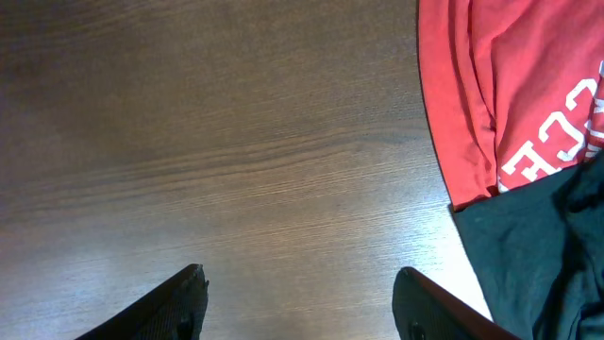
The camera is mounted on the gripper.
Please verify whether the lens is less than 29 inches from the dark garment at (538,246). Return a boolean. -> true
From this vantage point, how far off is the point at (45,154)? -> 13.5 inches
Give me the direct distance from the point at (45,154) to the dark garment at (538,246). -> 21.5 inches
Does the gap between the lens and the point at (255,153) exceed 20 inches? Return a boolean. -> false
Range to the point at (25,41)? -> 12.5 inches
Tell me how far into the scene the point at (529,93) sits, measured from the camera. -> 11.2 inches
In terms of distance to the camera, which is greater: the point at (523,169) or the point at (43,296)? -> the point at (43,296)
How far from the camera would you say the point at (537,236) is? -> 12.3 inches
